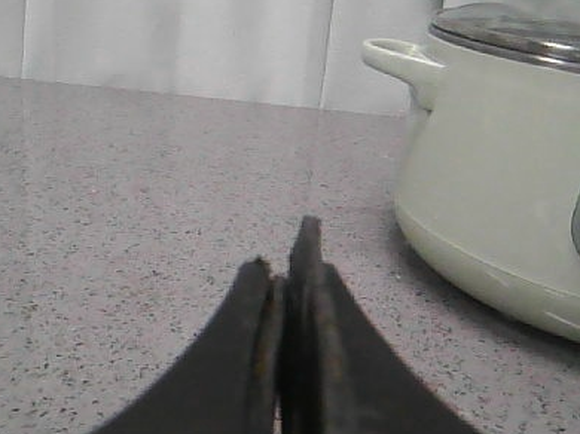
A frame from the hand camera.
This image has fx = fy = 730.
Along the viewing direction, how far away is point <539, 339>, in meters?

0.356 m

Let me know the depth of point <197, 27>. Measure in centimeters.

74.6 cm

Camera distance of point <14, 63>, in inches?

29.4 in

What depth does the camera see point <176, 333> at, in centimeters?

32.6 cm

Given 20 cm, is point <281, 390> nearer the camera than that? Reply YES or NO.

YES

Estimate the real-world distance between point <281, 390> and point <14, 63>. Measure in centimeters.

71.9 cm

